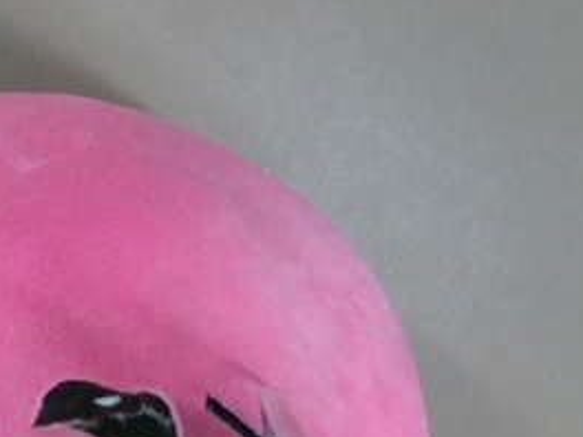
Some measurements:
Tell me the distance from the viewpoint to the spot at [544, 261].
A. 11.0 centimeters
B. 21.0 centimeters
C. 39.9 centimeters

C

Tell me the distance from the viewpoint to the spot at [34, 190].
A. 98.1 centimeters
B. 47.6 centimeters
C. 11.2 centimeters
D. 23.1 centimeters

D

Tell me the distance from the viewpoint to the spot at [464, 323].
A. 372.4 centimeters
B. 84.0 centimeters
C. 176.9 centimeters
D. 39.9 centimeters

D

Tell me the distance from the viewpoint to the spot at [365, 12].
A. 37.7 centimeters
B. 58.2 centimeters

A

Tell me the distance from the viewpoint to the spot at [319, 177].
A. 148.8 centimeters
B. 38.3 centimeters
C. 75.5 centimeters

B

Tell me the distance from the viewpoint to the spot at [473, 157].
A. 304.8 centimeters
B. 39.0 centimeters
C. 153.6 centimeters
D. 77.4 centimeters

B

